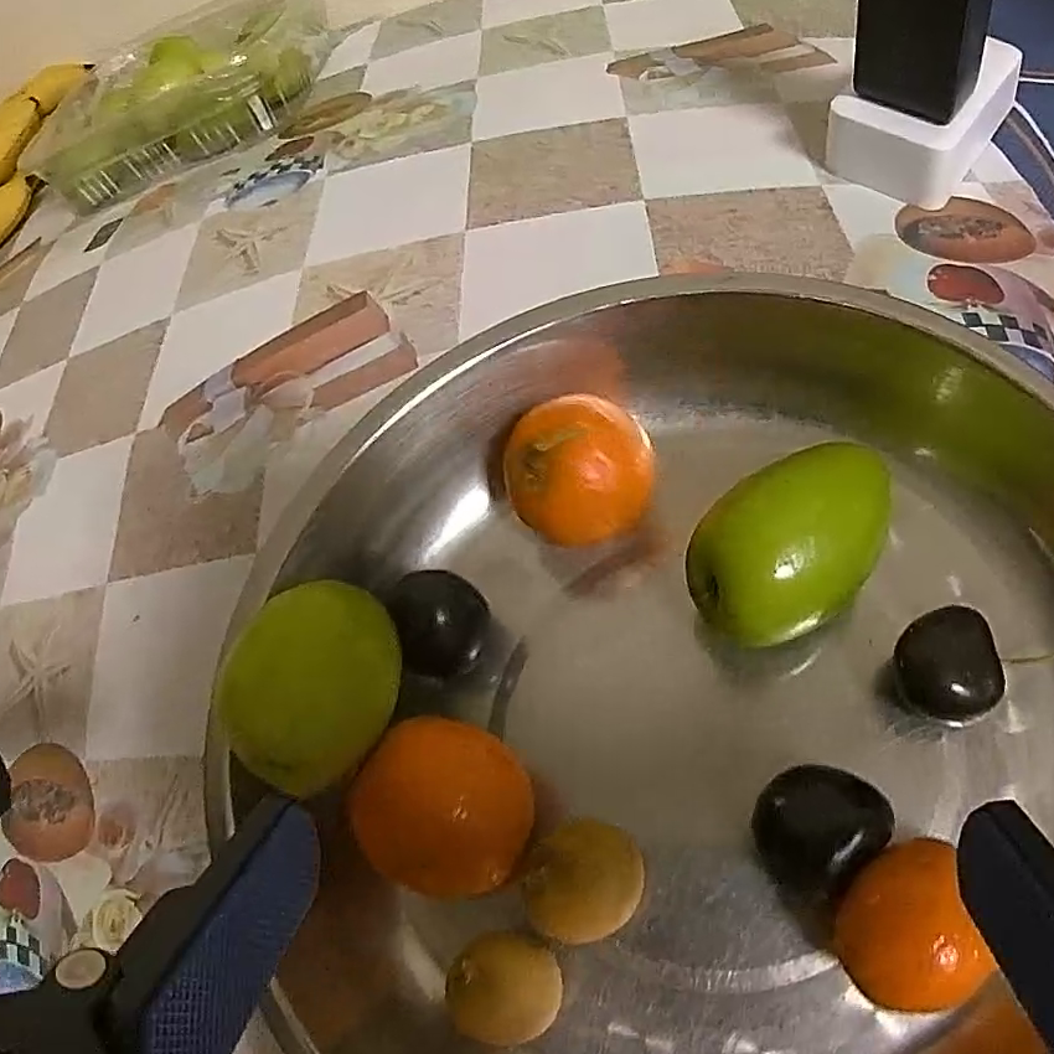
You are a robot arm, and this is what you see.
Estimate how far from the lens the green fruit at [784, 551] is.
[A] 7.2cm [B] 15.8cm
B

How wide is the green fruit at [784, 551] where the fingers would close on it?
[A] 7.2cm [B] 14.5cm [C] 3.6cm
C

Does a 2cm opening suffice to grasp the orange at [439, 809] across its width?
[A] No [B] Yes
A

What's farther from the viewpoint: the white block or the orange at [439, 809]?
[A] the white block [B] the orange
A

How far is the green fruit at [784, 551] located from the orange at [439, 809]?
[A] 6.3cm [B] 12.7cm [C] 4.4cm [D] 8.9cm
D

